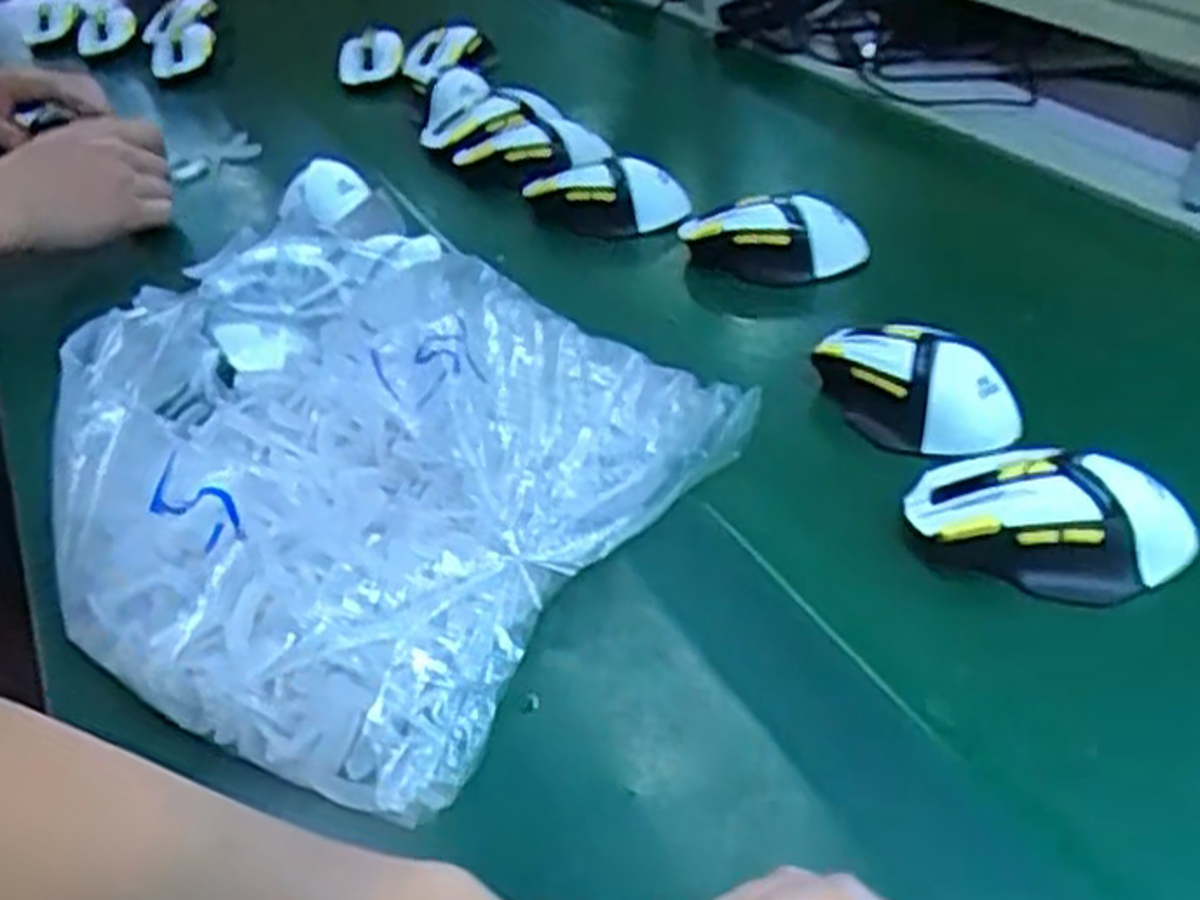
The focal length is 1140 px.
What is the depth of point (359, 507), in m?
0.57
